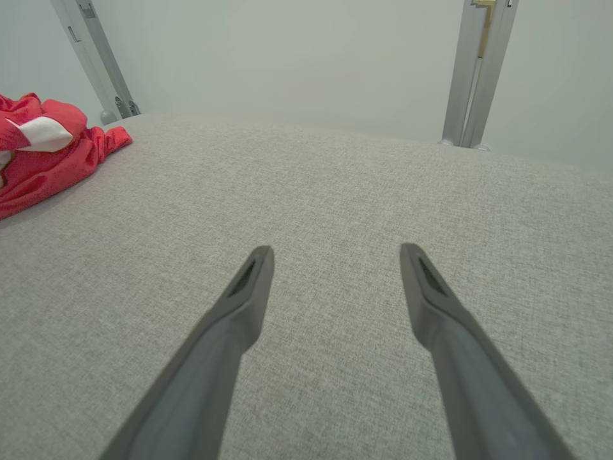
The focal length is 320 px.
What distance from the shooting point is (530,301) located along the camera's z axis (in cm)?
17.1

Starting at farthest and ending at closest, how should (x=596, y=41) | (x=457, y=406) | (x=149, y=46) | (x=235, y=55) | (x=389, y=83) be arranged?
(x=149, y=46) → (x=235, y=55) → (x=389, y=83) → (x=596, y=41) → (x=457, y=406)

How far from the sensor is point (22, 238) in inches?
11.13

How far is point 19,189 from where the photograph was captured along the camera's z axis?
30.8 centimetres

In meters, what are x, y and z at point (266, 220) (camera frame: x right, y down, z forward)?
(-0.031, -0.007, 0.252)

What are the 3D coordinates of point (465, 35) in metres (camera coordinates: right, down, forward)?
(0.264, -0.323, 0.498)

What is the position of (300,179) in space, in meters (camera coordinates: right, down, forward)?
(-0.005, -0.047, 0.295)

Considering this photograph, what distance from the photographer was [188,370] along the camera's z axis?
0.066m

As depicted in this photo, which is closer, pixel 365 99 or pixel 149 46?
pixel 365 99

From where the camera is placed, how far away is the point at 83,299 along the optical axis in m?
0.218

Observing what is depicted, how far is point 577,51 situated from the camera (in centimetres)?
43.5

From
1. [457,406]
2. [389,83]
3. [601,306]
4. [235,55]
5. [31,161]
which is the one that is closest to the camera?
[457,406]

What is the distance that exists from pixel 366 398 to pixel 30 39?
1.055 m

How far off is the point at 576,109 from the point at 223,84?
0.756 meters

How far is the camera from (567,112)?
48.6cm

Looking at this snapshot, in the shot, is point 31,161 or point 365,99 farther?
point 365,99

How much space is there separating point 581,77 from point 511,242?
44.8 cm

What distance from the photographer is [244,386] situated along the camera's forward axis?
0.160 metres

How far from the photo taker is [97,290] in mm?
223

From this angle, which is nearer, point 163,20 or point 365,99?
point 365,99

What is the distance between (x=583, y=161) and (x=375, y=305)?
1.903 ft

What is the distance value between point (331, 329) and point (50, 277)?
215mm

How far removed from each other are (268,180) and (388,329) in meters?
0.182
